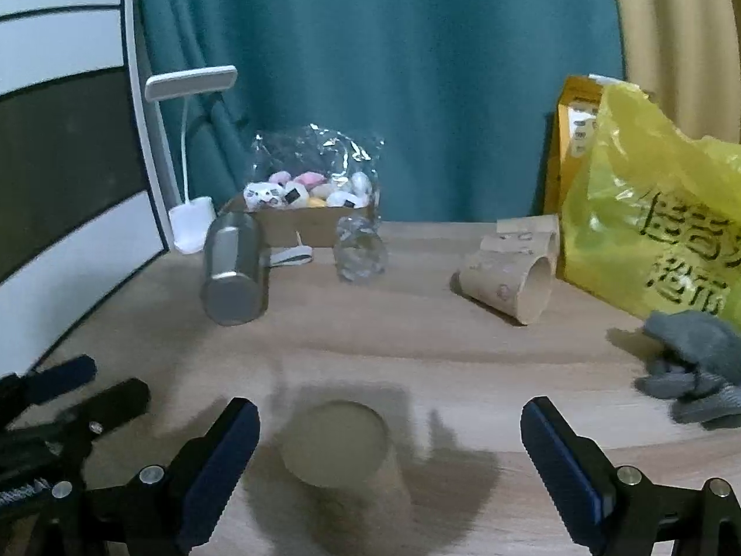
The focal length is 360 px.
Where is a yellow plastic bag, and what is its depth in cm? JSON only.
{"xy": [669, 221], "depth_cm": 30.4}
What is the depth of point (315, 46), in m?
0.46
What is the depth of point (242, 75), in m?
0.50
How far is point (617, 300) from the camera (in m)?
0.35
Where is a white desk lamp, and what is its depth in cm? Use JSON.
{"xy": [191, 218], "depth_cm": 56.6}
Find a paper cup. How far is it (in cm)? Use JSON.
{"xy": [506, 282], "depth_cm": 32.8}
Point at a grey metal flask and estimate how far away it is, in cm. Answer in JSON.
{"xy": [234, 253], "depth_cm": 37.1}
